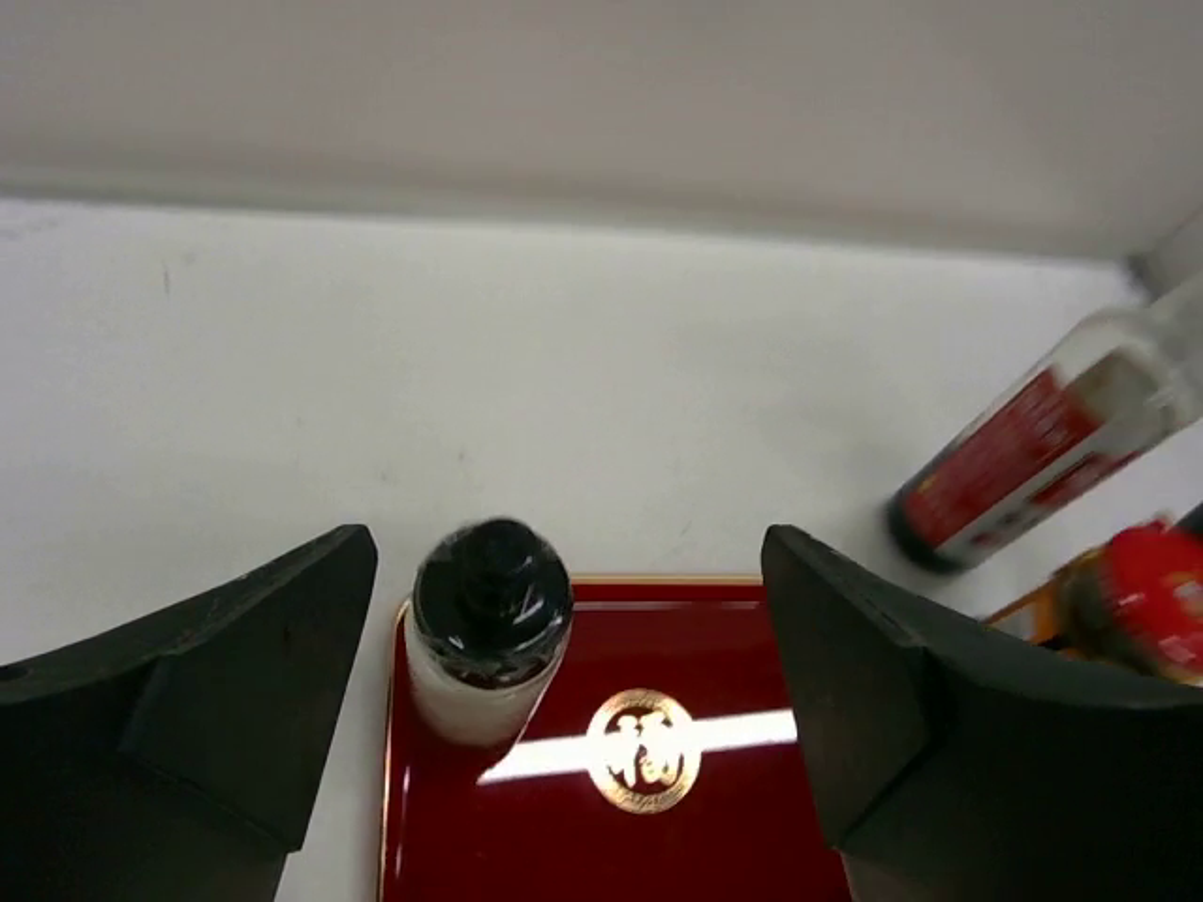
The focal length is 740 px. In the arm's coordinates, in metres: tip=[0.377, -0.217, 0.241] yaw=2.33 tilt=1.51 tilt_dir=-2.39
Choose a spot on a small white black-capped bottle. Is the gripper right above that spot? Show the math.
Small white black-capped bottle: at (491, 606)
Going straight down, the gripper lands at: (461, 784)
Gap right in the picture ≈ -0.004 m
Gap up in the picture ≈ 0.032 m
Picture right, in the arm's axes = (cos(yaw), sin(yaw)) = (cos(2.33), sin(2.33)) = (-0.688, 0.725)
Picture up, in the arm's axes = (-sin(yaw), cos(yaw)) = (-0.725, -0.688)
Move = gap right × picture right + gap up × picture up = -0.004 × (-0.688, 0.725) + 0.032 × (-0.725, -0.688) = (-0.020, -0.025) m
Target = tip + move = (0.377, -0.217) + (-0.020, -0.025) = (0.357, -0.242) m
Distance to move = √((-0.020)² + (-0.025)²) = 0.032 m
Lined up (within 0.02 m)? 0.032 ≥ 0.02, so no
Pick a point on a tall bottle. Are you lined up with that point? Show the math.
Tall bottle: at (1117, 386)
Going straight down, the gripper lands at: (461, 784)
Gap right in the picture ≈ 0.261 m
Gap up in the picture ≈ 0.144 m
Picture right, in the arm's axes = (cos(yaw), sin(yaw)) = (cos(2.33), sin(2.33)) = (-0.688, 0.725)
Picture up, in the arm's axes = (-sin(yaw), cos(yaw)) = (-0.725, -0.688)
Move = gap right × picture right + gap up × picture up = 0.261 × (-0.688, 0.725) + 0.144 × (-0.725, -0.688) = (-0.284, 0.090) m
Target = tip + move = (0.377, -0.217) + (-0.284, 0.090) = (0.093, -0.127) m
Distance to move = √((-0.284)² + 0.090²) = 0.298 m
Lined up (within 0.02 m)? 0.298 ≥ 0.02, so no
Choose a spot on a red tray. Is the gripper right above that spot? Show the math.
Red tray: at (687, 803)
Going straight down, the gripper lands at: (461, 784)
Gap right in the picture ≈ 0.106 m
Gap up in the picture ≈ -0.003 m
Picture right, in the arm's axes = (cos(yaw), sin(yaw)) = (cos(2.33), sin(2.33)) = (-0.688, 0.725)
Picture up, in the arm's axes = (-sin(yaw), cos(yaw)) = (-0.725, -0.688)
Move = gap right × picture right + gap up × picture up = 0.106 × (-0.688, 0.725) + (-0.003) × (-0.725, -0.688) = (-0.071, 0.079) m
Target = tip + move = (0.377, -0.217) + (-0.071, 0.079) = (0.306, -0.138) m
Distance to move = √((-0.071)² + 0.079²) = 0.106 m
Lined up (within 0.02 m)? 0.106 ≥ 0.02, so no
